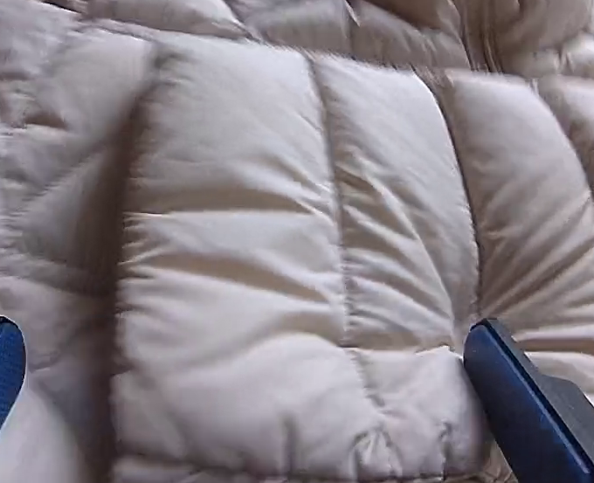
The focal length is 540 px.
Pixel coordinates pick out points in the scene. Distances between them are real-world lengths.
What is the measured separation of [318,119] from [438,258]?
45mm

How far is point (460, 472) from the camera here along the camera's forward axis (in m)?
0.10

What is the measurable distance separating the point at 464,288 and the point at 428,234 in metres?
0.02

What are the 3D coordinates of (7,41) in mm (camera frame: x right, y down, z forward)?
(-91, -61, 143)

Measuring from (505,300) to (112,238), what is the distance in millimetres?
97

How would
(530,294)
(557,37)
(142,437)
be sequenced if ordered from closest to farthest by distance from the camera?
1. (142,437)
2. (530,294)
3. (557,37)

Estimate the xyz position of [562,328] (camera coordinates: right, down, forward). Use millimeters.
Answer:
(65, 23, 121)

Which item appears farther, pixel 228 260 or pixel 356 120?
pixel 356 120

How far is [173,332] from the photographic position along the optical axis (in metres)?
0.09

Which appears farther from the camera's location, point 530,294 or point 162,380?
point 530,294

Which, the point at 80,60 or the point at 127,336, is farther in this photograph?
the point at 80,60

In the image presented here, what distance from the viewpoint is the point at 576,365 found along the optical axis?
11.5cm

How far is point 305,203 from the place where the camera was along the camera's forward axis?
4.64 inches

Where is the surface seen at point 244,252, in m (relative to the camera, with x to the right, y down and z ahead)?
(-0.010, 0.002, 0.106)

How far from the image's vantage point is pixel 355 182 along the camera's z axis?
12.6 cm

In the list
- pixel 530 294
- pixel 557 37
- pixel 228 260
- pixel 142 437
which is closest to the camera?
pixel 142 437

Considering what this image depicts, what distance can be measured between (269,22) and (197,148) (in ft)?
0.27

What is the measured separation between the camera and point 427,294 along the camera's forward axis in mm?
119

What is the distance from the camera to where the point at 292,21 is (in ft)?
0.59

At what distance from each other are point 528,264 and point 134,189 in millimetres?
98

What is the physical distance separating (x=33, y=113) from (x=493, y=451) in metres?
0.14

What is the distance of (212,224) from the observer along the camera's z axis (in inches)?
4.30

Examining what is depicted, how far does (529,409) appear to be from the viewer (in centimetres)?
8.6
